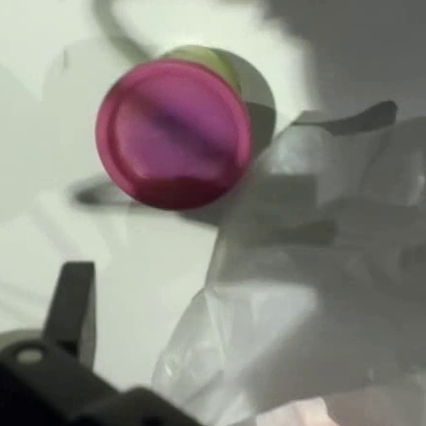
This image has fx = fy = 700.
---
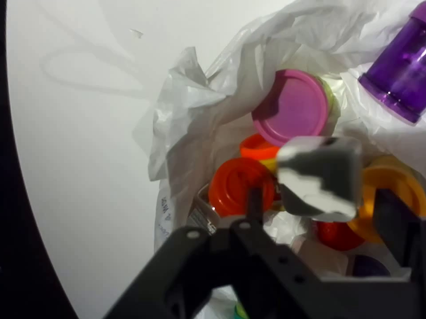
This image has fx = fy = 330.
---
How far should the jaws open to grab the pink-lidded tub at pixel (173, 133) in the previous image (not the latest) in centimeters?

That'd be about 5.1 cm.

